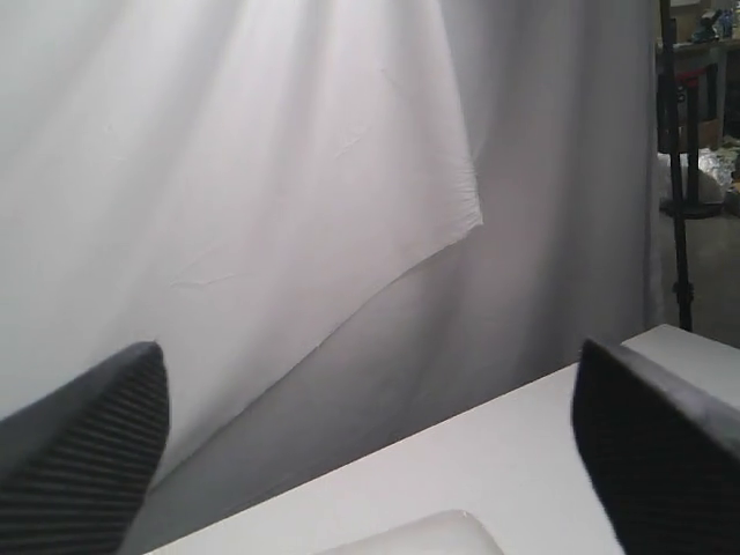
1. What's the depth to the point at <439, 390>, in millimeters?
977mm
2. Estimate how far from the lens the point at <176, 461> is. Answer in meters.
0.81m
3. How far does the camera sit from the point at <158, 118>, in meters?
0.71m
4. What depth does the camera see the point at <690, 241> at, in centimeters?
284cm
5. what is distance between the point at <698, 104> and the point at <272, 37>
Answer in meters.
3.29m
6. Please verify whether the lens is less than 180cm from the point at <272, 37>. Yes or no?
yes
